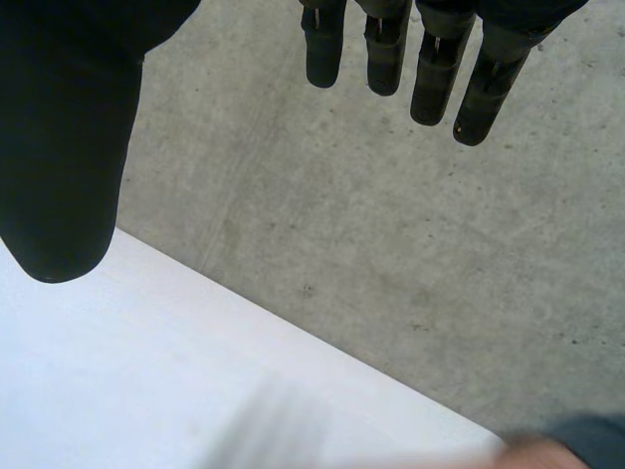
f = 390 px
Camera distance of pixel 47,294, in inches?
I'd say 19.7in.
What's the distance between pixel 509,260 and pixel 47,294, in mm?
approx 686mm
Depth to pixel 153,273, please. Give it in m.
0.682m.
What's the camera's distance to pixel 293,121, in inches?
Maybe 27.1in.
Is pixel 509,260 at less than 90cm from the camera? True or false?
true
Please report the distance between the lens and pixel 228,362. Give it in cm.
Roughly 55.4cm.
